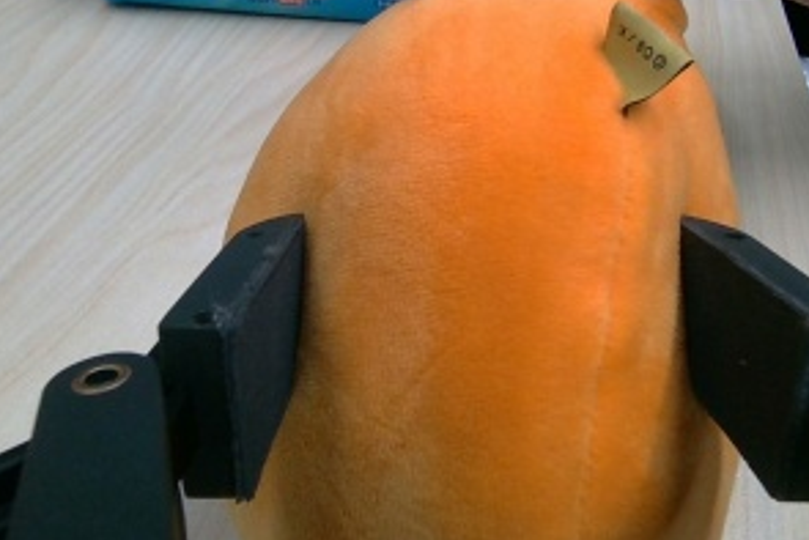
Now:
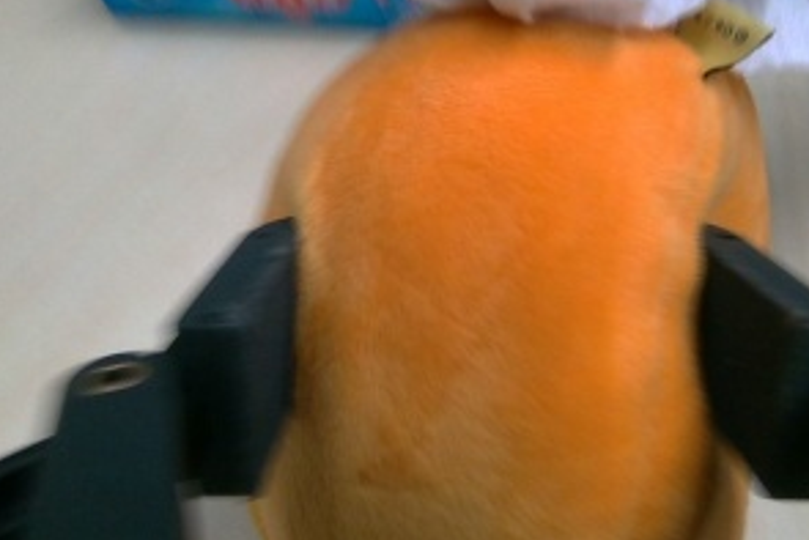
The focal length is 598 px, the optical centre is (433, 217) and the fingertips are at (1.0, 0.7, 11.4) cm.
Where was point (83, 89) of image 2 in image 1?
[85, 77]
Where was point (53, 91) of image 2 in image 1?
[55, 80]
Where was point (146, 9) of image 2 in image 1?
[145, 0]
